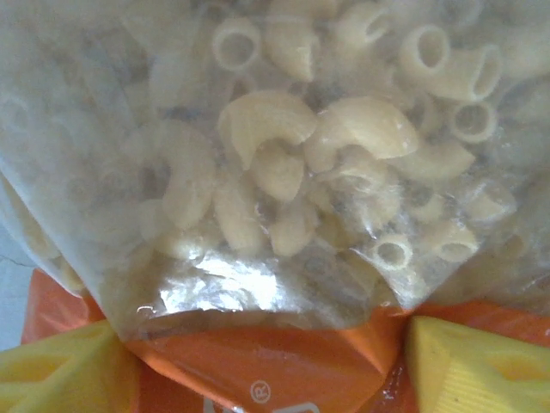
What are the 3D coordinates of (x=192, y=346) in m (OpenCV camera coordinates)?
(-0.017, 0.030, 0.072)

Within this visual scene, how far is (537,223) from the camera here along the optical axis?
0.236 ft

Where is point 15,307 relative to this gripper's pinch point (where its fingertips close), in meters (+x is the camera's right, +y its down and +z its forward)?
(-0.100, 0.004, 0.038)

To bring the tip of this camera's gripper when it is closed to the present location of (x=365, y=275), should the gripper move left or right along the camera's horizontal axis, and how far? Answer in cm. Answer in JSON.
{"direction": "right", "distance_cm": 1.9}

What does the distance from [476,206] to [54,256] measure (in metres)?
0.089

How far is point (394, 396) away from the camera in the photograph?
0.274 ft

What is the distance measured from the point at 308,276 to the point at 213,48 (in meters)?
0.047

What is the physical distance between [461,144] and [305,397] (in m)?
0.060

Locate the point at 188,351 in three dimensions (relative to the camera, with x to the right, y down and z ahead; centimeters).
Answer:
(-1.7, 3.1, 7.1)

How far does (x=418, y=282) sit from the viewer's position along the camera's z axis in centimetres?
7.1

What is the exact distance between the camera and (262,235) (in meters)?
0.067

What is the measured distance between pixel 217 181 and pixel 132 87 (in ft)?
0.076

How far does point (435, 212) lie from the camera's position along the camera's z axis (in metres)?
0.067

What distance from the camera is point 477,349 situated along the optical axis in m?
0.069

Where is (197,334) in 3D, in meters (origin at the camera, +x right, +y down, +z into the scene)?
(-0.016, 0.027, 0.072)

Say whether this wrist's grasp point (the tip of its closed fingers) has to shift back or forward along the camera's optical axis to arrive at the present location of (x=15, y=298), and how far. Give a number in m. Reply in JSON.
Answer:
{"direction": "forward", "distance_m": 0.037}

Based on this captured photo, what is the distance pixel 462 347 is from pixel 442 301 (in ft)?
0.033

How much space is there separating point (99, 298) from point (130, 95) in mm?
42

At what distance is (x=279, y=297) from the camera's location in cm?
7.0

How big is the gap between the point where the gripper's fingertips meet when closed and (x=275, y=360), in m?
0.023

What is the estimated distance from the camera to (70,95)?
0.062 metres

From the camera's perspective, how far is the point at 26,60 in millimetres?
60
